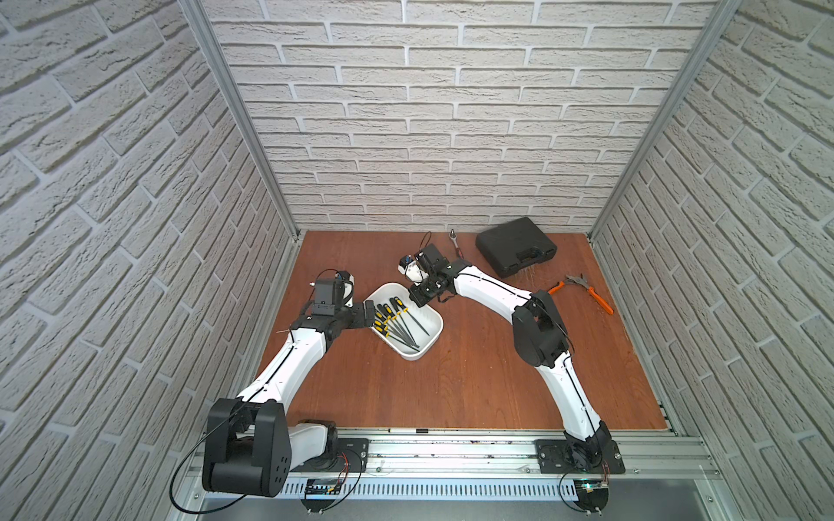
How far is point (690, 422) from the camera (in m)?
0.818
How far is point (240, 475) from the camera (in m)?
0.408
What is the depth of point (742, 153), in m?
0.675
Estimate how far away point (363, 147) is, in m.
0.997
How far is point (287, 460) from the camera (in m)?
0.448
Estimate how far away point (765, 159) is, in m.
0.626
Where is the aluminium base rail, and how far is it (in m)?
(454, 468), 0.752 m
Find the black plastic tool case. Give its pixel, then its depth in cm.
(509, 248), 113.9 cm
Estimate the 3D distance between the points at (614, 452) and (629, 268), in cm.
57.6
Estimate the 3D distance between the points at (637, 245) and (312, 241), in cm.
113.9
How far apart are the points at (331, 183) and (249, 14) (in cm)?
47.8
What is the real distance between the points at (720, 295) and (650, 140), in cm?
48.6
